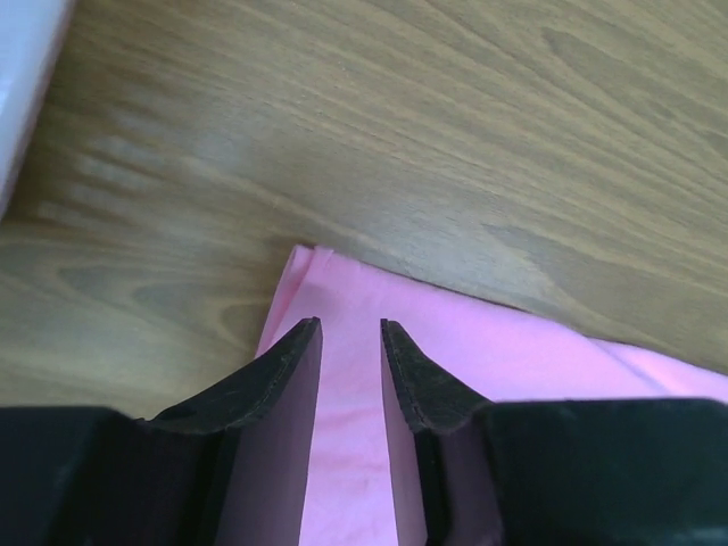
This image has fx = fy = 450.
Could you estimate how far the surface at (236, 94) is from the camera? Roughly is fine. 7 inches
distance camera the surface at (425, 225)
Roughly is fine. 8 inches
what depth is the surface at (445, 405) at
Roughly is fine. 3 inches
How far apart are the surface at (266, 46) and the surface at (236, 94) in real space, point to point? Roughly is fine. 1 inch
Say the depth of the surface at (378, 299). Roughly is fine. 8 inches
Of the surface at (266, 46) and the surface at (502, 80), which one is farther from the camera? The surface at (502, 80)
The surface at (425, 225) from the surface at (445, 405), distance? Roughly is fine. 5 inches
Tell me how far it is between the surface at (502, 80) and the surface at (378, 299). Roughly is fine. 5 inches
